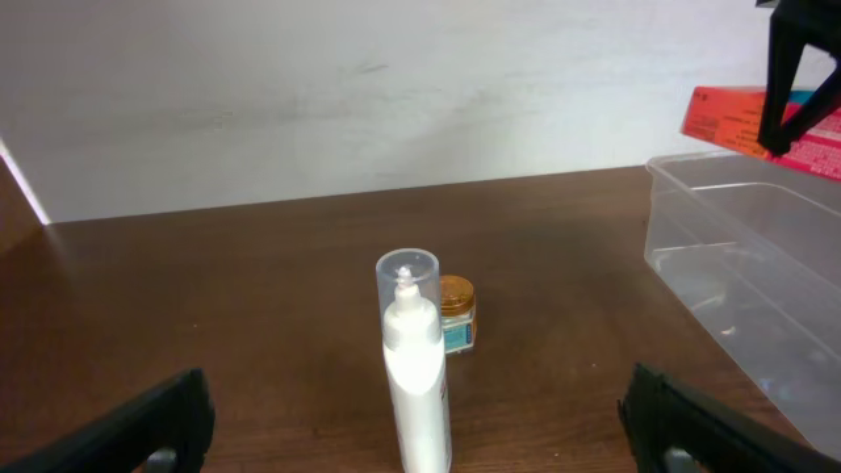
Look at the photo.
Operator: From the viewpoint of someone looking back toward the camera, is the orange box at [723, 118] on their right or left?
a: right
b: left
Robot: b
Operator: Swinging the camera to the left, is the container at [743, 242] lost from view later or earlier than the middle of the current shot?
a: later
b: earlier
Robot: b
